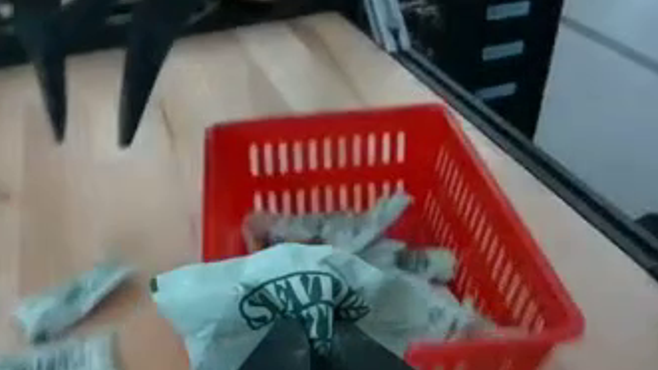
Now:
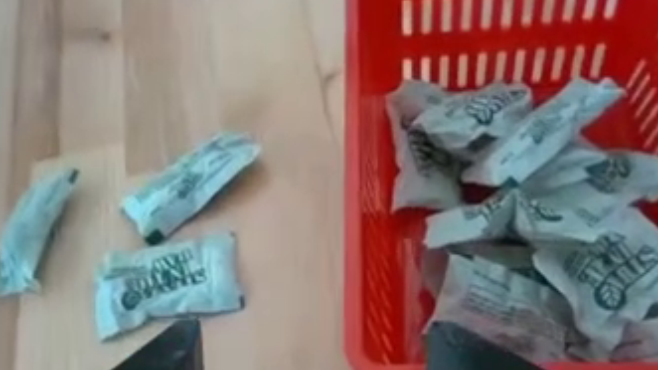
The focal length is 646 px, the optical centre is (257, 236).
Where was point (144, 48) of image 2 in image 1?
[39, 203]
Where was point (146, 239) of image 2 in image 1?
[32, 340]
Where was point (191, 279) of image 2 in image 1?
[73, 366]
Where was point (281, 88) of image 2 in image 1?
[157, 227]
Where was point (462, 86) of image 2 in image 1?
[301, 214]
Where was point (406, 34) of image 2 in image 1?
[254, 174]
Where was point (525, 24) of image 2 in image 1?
[342, 166]
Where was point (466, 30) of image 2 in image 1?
[299, 171]
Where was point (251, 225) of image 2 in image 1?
[129, 326]
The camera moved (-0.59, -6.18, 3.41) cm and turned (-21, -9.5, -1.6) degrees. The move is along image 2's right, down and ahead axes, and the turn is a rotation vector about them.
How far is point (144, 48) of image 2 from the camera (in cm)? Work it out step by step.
Same point in image 1: (39, 203)
Lens distortion: small
With the camera's turn undone = (39, 203) rotated by (21, 9.5, 1.6) degrees = (144, -49)
Parallax in y = -49 − 48 = -97 px
Pixels from centre = -49 − 236 = -285 px
Depth = (focal length × move down − pixels from centre × move ahead) ÷ parallax = (646 × (-6.18) − (-285) × 3.41) ÷ (-97) = (-3992.28 − (-971.85)) ÷ (-97) = -3020.43 ÷ (-97) = 31.1 cm
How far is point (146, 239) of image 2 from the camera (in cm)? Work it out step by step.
Same point in image 1: (32, 340)
Lens distortion: small
With the camera's turn undone = (32, 340) rotated by (21, 9.5, 1.6) degrees = (147, 96)
Parallax in y = 96 − 239 = -143 px
Pixels from centre = 96 − 236 = -140 px
Depth = (focal length × move down − pixels from centre × move ahead) ÷ parallax = (646 × (-6.18) − (-140) × 3.41) ÷ (-143) = (-3992.28 − (-477.4)) ÷ (-143) = -3514.88 ÷ (-143) = 24.6 cm
